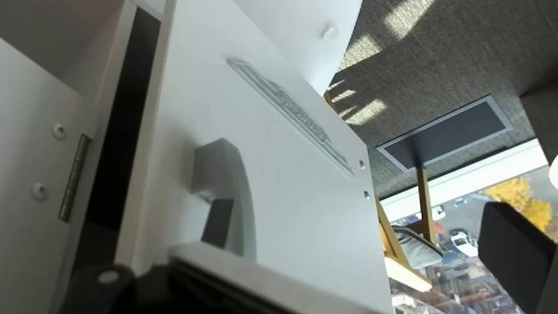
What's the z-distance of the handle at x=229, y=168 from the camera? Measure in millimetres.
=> Roughly 197 millimetres
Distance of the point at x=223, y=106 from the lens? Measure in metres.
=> Roughly 0.247 metres
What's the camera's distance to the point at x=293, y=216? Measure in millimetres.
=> Roughly 271 millimetres
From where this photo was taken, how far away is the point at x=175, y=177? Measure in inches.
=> Roughly 7.7 inches
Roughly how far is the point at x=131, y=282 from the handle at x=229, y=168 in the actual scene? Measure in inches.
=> Roughly 3.8 inches
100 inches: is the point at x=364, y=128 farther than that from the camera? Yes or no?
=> No
